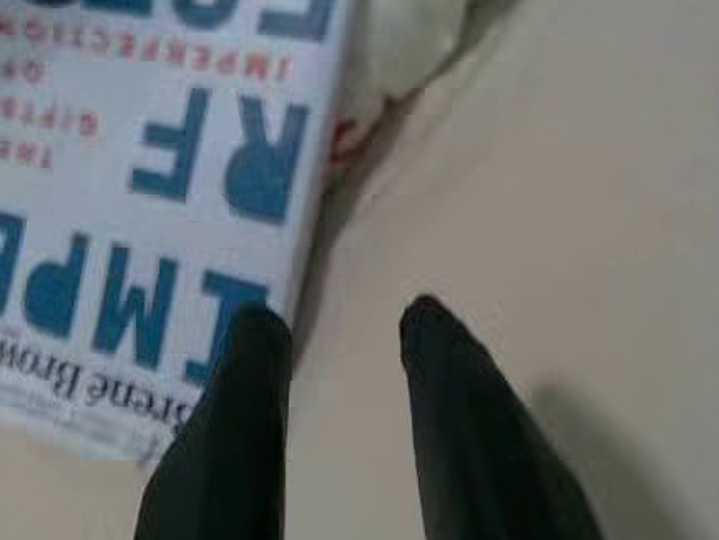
Seen from the camera, the spot at pixel column 141, row 358 lies at a depth of 8.9 inches.
The depth of the spot at pixel column 462, row 331 is 3.7 inches.
Seen from the camera, the spot at pixel column 85, row 278 lies at a depth of 9.1 inches.
